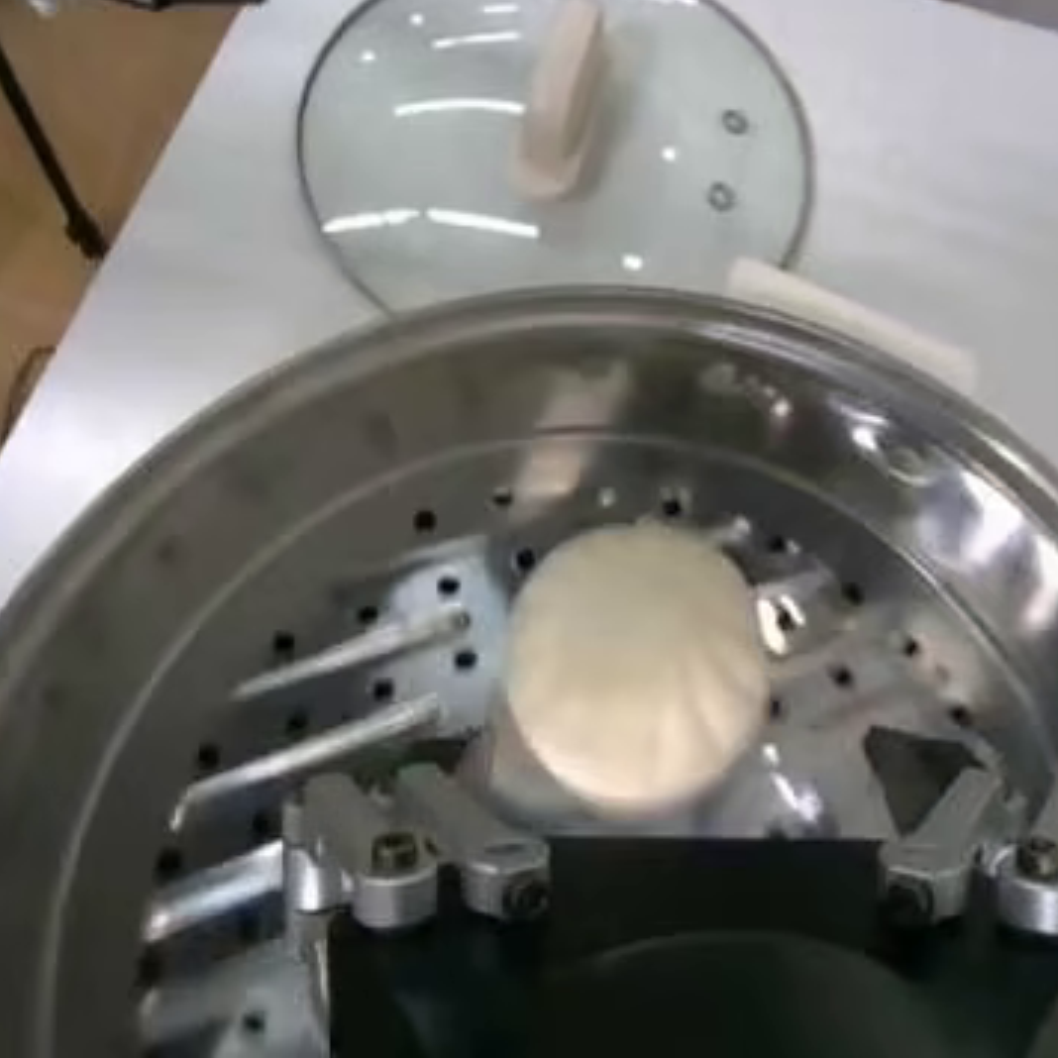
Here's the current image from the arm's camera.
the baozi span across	7.1 cm
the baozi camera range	24.9 cm
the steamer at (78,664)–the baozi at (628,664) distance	13.0 cm
